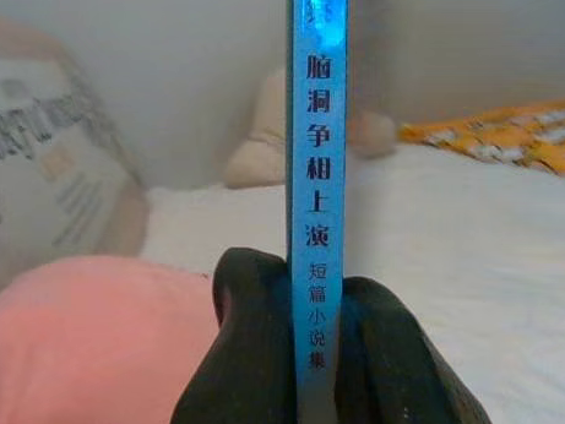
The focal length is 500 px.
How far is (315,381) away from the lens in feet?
0.267

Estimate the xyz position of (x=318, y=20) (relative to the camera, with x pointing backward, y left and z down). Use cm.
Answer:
(-7.6, -0.5, -2.8)

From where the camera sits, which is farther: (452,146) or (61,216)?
(452,146)

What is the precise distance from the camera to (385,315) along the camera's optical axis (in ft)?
0.248

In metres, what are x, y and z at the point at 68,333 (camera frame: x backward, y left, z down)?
(-0.298, 0.132, 0.075)

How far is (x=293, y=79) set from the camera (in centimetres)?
7.7

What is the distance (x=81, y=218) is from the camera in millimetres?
798

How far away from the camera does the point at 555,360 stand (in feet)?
1.524

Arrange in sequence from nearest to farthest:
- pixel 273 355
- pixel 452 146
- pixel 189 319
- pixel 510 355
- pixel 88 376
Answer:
pixel 273 355 < pixel 88 376 < pixel 189 319 < pixel 510 355 < pixel 452 146

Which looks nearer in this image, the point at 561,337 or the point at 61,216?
the point at 561,337

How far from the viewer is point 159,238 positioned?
98.5 centimetres

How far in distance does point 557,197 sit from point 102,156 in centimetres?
90.8

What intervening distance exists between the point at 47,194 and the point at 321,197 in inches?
27.93

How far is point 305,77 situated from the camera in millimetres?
77

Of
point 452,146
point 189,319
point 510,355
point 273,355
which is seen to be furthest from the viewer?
point 452,146

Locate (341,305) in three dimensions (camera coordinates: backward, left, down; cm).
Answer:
(-8.1, -1.0, 1.5)

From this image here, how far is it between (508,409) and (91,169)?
83.5 centimetres

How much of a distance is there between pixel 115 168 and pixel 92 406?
0.984m

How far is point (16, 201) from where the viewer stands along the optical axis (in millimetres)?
597

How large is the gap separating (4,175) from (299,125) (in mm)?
619

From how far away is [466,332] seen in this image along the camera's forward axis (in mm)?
526

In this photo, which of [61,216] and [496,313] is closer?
[496,313]
